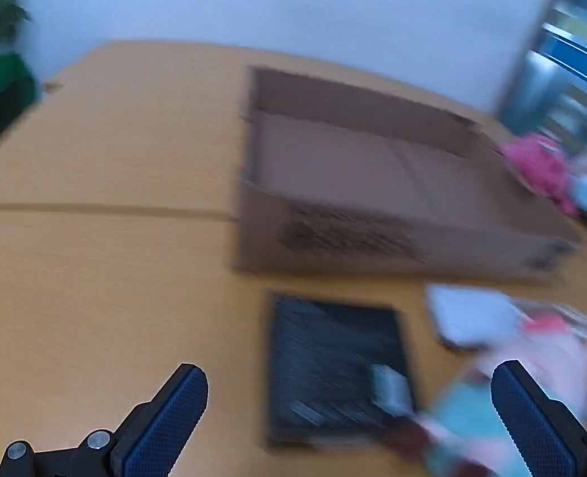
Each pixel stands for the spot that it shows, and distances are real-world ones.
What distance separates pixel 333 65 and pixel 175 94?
56.8 cm

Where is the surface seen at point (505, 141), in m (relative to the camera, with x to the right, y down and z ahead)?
(0.656, -0.324, 0.913)

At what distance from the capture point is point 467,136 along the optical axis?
605mm

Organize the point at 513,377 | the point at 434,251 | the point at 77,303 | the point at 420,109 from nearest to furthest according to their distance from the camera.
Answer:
1. the point at 513,377
2. the point at 77,303
3. the point at 434,251
4. the point at 420,109

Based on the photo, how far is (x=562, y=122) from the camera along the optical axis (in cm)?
87.1

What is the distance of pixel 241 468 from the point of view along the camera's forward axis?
0.180 m

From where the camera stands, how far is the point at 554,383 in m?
0.161

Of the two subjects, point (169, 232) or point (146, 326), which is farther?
point (169, 232)

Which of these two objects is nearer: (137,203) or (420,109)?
(137,203)

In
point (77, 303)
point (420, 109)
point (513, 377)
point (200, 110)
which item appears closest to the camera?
point (513, 377)

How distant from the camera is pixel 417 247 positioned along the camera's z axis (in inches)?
11.95

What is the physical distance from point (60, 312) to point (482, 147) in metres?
0.676

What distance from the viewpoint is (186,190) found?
364 millimetres

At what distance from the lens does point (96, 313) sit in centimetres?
23.8

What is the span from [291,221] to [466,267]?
0.210 metres

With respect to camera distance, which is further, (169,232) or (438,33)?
(438,33)

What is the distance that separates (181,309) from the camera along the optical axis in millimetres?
260

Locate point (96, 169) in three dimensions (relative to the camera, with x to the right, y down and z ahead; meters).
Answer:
(-0.238, -0.085, 0.359)

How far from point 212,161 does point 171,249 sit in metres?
0.156

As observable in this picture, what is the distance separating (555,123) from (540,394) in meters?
1.256

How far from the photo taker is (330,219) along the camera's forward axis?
26.4cm

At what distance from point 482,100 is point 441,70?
230mm

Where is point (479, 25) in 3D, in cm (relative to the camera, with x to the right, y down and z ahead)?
(59.2, -74.8, 88.7)
